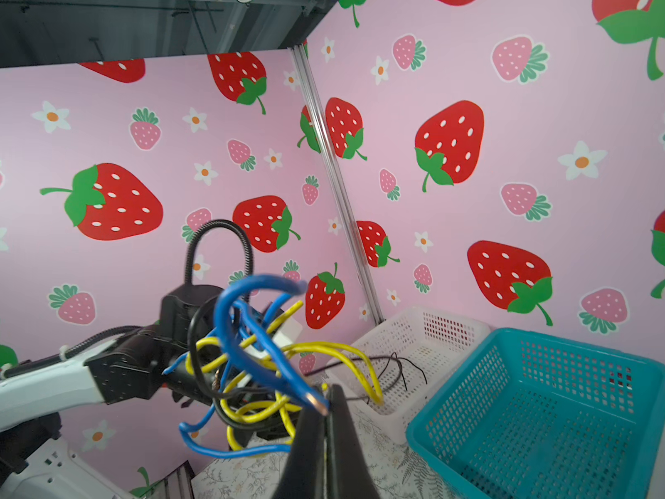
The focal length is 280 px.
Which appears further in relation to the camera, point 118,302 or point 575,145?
point 118,302

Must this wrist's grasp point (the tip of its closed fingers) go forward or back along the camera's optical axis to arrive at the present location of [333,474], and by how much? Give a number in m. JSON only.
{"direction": "back", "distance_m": 0.034}

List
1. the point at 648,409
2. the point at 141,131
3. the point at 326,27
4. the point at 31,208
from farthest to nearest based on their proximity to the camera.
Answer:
the point at 326,27, the point at 141,131, the point at 31,208, the point at 648,409

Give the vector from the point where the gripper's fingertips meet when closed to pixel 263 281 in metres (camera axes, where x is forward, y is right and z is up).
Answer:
(0.020, -0.026, 0.036)

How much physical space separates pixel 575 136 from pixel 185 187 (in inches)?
33.46

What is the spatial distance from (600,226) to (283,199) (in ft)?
2.472

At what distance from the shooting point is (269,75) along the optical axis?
867 mm

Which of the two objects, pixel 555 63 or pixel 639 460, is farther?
pixel 555 63

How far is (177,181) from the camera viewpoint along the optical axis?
721 millimetres

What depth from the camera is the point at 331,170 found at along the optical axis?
97.9cm

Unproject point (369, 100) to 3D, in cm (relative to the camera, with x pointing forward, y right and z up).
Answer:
(78.8, 10.4, 39.9)

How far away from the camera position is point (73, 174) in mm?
605

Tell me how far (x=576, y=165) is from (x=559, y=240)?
5.48 inches

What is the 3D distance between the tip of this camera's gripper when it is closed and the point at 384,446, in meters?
0.612

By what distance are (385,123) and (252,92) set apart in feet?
1.357

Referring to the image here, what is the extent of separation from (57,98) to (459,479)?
1003 millimetres

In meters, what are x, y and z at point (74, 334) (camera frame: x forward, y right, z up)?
(0.607, -0.572, -0.176)

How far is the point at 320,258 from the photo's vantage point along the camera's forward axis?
969mm

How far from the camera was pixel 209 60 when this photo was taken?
0.765 metres

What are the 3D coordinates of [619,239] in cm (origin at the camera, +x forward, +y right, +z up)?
(49.5, 49.8, 1.7)

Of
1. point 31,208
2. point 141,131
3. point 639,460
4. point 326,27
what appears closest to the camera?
point 639,460

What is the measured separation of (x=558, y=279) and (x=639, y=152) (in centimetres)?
24.8

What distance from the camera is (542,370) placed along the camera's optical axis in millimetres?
584

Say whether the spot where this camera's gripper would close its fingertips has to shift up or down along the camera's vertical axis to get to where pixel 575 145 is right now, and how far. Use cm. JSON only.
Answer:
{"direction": "up", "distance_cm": 22.0}

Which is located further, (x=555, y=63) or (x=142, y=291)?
(x=142, y=291)

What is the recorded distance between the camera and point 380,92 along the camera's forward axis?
0.753 meters

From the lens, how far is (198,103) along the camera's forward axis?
74.8 centimetres
